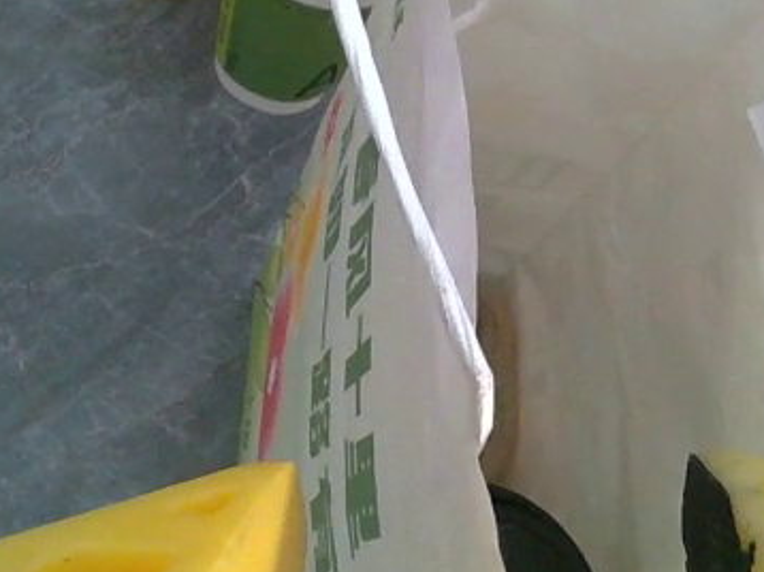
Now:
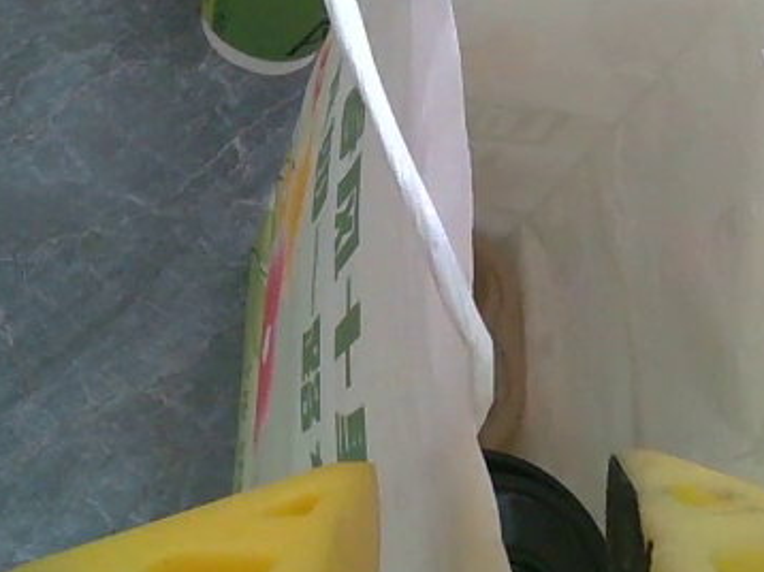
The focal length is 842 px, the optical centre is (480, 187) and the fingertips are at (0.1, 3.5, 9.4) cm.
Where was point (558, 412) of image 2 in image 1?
[549, 448]
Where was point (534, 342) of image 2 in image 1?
[528, 379]
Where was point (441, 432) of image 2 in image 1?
[445, 457]
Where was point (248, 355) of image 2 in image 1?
[251, 385]
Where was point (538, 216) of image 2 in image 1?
[534, 258]
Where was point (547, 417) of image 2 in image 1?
[538, 452]
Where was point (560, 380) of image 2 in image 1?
[552, 417]
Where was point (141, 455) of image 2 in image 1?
[144, 481]
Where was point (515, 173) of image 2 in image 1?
[512, 217]
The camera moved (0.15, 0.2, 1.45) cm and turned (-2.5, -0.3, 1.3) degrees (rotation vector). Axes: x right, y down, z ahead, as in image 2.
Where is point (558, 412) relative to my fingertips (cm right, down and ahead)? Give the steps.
Match in image 1: (549, 448)
Lens distortion: small
With the camera's turn undone = (549, 448) rotated by (2.5, 0.3, -1.3) degrees = (558, 407)
Parallax in y = 407 - 412 = -5 px, too small to triangulate
Estimated depth ~ 33.7 cm
Right of the camera = (x - centre x) * depth / focal length = (558 - 480) * 33.7 / 842 = 3.1 cm
Down from the camera = (y - centre y) * depth / focal length = (412 - 187) * 33.7 / 842 = 9.0 cm
Offset = (right, down, depth) - fingertips = (3.1, 9.0, 33.7) - (0.1, 3.5, 9.4) = (3.0, 5.5, 24.3) cm
Between the fingers? no
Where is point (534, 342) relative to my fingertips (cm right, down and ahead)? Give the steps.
Match in image 1: (528, 379)
Lens distortion: small
With the camera's turn undone = (528, 379) rotated by (2.5, 0.3, -1.3) degrees = (536, 340)
Parallax in x = 536 - 534 = 2 px, too small to triangulate
Estimated depth ~ 35.9 cm
Right of the camera = (x - centre x) * depth / focal length = (534 - 480) * 35.9 / 842 = 2.3 cm
Down from the camera = (y - centre y) * depth / focal length = (342 - 187) * 35.9 / 842 = 6.6 cm
Offset = (right, down, depth) - fingertips = (2.3, 6.6, 35.9) - (0.1, 3.5, 9.4) = (2.2, 3.1, 26.5) cm
Between the fingers? no
